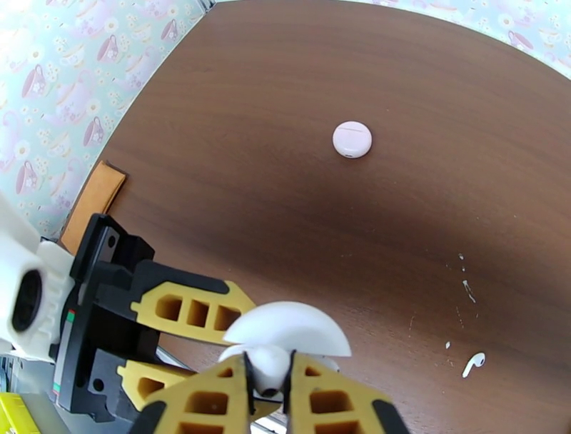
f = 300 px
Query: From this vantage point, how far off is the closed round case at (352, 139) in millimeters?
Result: around 350 mm
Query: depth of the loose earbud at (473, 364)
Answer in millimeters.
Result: around 237 mm
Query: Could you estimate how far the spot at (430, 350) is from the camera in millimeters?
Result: around 260 mm
